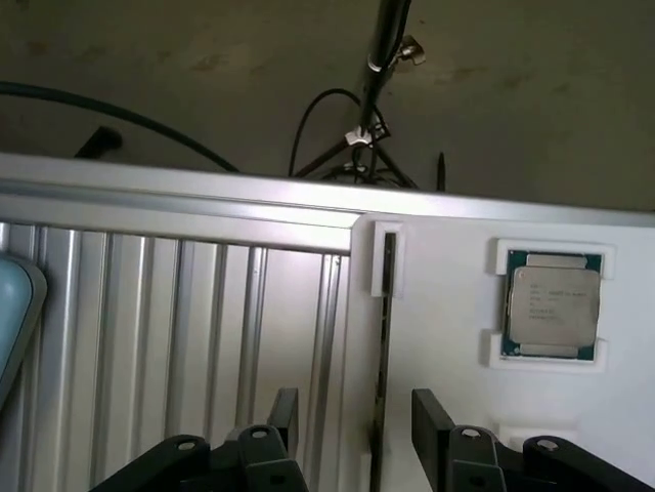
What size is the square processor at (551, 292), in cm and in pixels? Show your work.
Real size: about 5.1 cm
Edges: (548, 357), (554, 254)
Apparent size = sqrt((554 - 548)^2 + (357 - 254)^2) = 103 px
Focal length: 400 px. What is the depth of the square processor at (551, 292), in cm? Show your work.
Depth = focal length * real size / apparent size = 400 * 5.1 / 103 = 19.8 cm
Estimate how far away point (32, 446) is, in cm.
22.1
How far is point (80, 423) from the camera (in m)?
0.221
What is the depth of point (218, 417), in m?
0.220
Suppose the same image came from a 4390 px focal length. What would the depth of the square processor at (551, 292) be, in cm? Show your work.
Depth = focal length * real size / apparent size = 4390 * 5.1 / 103 = 217.4 cm
